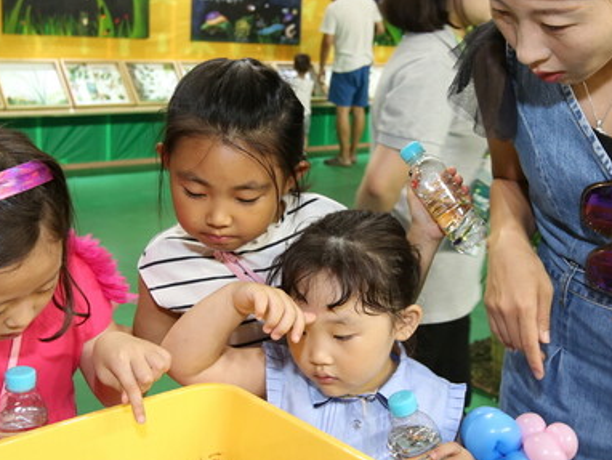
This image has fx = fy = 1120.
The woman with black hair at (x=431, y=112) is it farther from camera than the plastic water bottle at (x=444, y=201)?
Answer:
yes
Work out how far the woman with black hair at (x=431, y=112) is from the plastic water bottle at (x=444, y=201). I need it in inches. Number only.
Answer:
13.6
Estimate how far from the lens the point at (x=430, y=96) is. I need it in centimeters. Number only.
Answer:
178.3
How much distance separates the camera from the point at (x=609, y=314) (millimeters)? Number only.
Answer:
1234
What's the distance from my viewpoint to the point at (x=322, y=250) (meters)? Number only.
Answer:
1.319
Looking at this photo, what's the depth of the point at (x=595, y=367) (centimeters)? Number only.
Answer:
126.2
